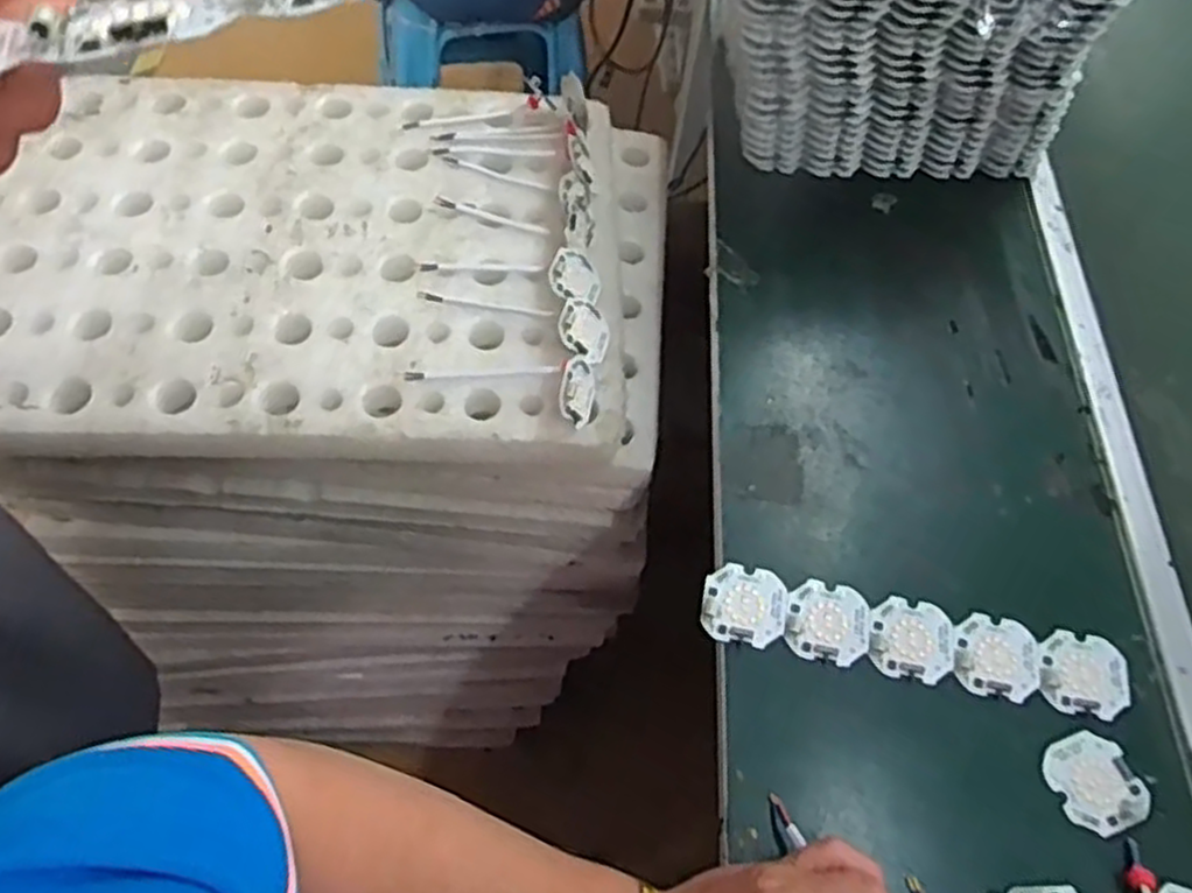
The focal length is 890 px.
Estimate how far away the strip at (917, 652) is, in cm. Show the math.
Edge pixels: (701, 599), (1129, 684)
Actual size ≈ 24.8 cm
Apparent size = √((1129 − 701)² + (684 − 599)²) = 436 px
Distance = focal length × actual size ÷ apparent size = 890 × 24.8 ÷ 436 = 50.6 cm
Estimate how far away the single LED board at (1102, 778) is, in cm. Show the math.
Edge pixels: (1067, 736), (1125, 832)
Actual size ≈ 5.9 cm
Apparent size = √((1125 − 1067)² + (832 − 736)²) = 112 px
Distance = focal length × actual size ÷ apparent size = 890 × 5.9 ÷ 112 = 46.9 cm
